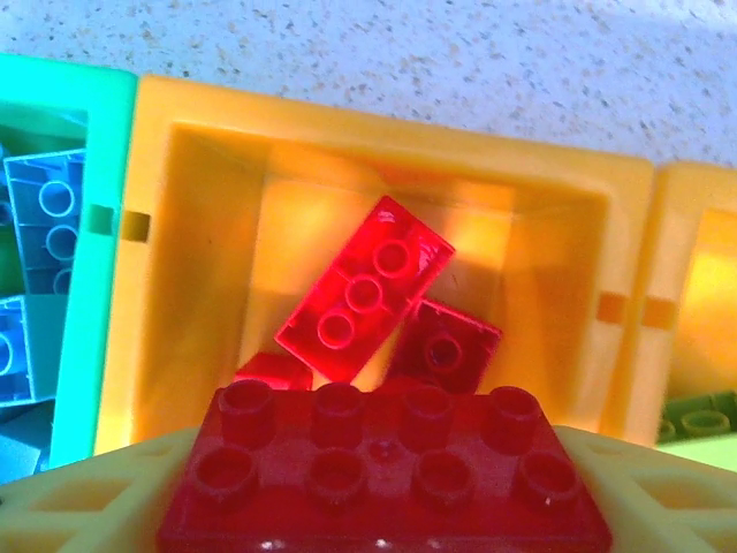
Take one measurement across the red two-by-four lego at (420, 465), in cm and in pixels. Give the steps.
True size: about 5.8 cm
Edges: (187, 465), (572, 465)
Size in the image = 572 - 187 = 385 px
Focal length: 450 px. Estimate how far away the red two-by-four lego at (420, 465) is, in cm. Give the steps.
Distance = focal length * true size / size in the image = 450 * 5.8 / 385 = 6.8 cm
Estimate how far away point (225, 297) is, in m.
0.155
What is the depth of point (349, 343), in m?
0.155
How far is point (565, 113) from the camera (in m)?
0.174
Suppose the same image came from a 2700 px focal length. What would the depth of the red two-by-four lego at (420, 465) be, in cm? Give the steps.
Distance = focal length * true size / size in the image = 2700 * 5.8 / 385 = 40.7 cm
